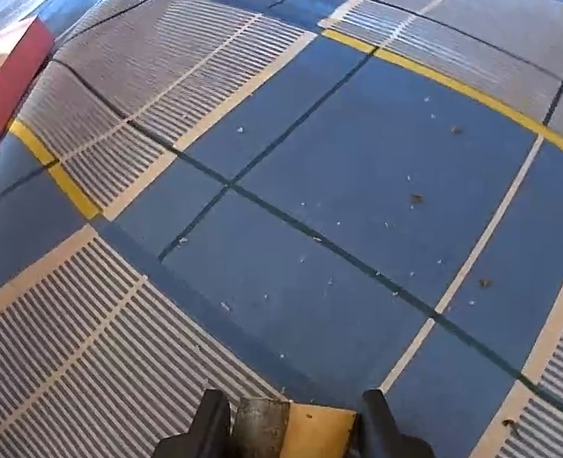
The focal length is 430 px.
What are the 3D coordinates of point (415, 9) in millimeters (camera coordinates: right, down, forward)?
(79, -136, 228)

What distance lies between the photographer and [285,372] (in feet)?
0.434

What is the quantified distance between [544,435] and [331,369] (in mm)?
75

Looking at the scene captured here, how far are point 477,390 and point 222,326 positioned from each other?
0.290 ft

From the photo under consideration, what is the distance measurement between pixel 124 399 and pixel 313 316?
7.2cm

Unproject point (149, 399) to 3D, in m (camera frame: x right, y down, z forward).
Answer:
(-0.046, 0.057, 0.132)

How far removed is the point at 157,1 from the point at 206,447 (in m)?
0.292

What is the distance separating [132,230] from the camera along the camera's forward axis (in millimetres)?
171

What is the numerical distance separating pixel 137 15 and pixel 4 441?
10.40 inches

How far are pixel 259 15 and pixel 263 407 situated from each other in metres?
0.224

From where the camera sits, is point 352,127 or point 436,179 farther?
point 352,127

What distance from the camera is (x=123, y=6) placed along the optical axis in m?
0.262

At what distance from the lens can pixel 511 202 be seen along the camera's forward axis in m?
0.153

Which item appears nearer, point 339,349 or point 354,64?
point 339,349

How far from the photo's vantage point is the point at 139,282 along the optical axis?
0.157 metres

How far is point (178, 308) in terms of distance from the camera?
150 millimetres

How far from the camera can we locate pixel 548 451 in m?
0.103

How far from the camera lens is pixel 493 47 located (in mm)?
202

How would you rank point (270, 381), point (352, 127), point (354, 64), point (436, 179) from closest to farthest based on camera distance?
1. point (270, 381)
2. point (436, 179)
3. point (352, 127)
4. point (354, 64)

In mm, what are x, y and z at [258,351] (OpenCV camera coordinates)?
(-8, 40, 137)

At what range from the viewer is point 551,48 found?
199 mm

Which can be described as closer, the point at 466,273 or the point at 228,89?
the point at 466,273

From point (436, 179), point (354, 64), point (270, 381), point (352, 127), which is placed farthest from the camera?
point (354, 64)
